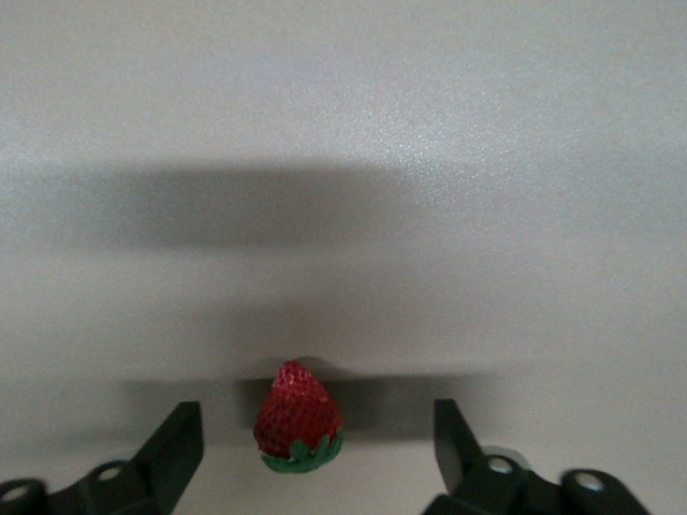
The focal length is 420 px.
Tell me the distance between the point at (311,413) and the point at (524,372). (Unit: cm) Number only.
8.3
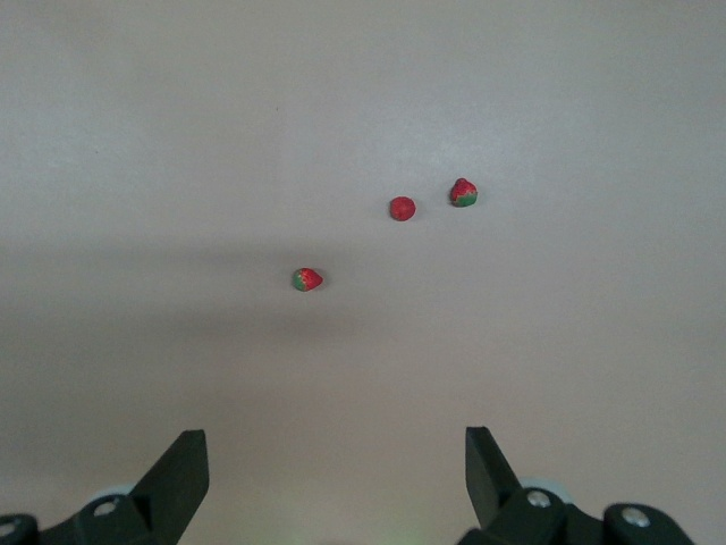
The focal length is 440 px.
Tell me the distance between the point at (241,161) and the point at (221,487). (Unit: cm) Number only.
49.1
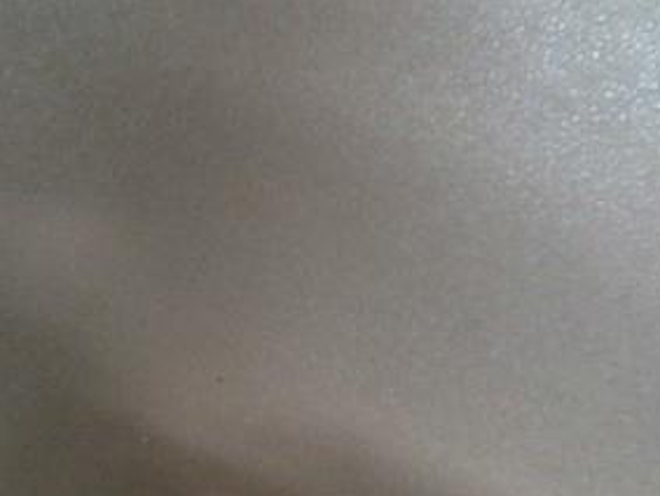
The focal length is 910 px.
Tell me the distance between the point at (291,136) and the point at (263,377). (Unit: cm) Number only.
3.8
